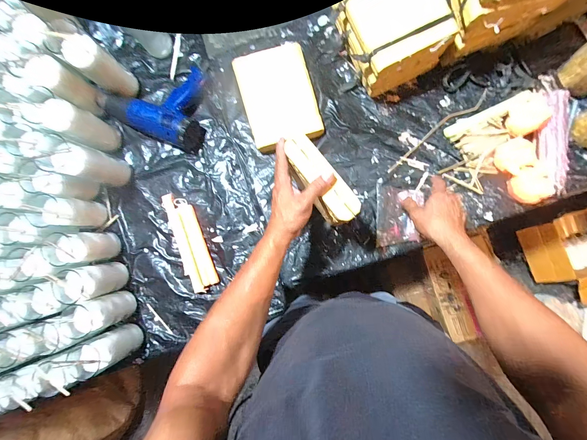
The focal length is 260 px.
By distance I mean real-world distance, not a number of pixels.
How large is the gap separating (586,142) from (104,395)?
1.728 metres

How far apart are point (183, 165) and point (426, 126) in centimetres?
57.9

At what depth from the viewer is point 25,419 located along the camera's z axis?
77.0cm

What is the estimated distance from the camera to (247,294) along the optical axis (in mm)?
356

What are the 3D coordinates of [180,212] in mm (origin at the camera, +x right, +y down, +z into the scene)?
(-264, -17, 605)

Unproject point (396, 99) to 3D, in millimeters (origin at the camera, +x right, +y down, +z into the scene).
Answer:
(241, -281, 604)

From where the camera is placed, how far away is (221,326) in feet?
1.074

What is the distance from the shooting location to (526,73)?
1.864 feet

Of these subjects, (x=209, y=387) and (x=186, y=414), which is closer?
(x=186, y=414)

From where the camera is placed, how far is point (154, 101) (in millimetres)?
646

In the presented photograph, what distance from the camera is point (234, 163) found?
61.8cm

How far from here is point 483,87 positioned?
1.923 ft

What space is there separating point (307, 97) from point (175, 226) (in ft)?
1.392

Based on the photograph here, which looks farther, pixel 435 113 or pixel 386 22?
pixel 435 113

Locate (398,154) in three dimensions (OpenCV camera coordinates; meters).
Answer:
(0.242, -0.150, 0.593)

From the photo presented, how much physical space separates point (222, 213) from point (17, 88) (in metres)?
0.496

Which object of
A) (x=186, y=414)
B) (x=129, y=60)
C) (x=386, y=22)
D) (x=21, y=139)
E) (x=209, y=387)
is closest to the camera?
(x=186, y=414)

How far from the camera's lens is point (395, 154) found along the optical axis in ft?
1.951

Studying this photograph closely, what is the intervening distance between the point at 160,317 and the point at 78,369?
15.9 cm

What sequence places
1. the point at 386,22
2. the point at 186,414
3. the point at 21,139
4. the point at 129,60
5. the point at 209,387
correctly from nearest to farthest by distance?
the point at 186,414
the point at 209,387
the point at 386,22
the point at 21,139
the point at 129,60

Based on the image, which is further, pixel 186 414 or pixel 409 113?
pixel 409 113

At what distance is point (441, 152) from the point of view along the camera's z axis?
0.589 m

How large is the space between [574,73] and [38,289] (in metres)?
1.167
